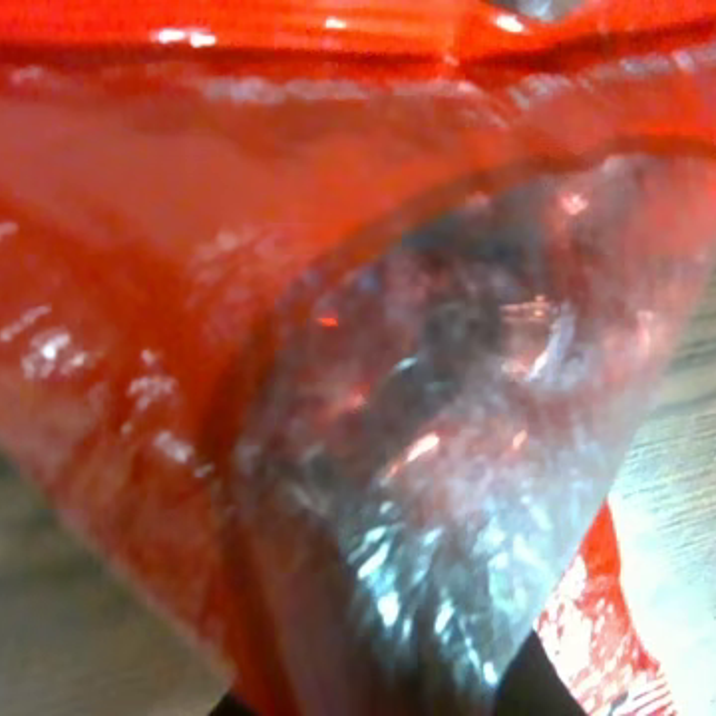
Query: Say whether the arm needs to shift left or right to align with the packet seen at 279,247. Answer in JSON.
Result: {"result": "left"}
Query: Would the hand remain short of the packet seen at 279,247 following a 2 inches forward move along its axis? Answer in JSON.
Result: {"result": false}
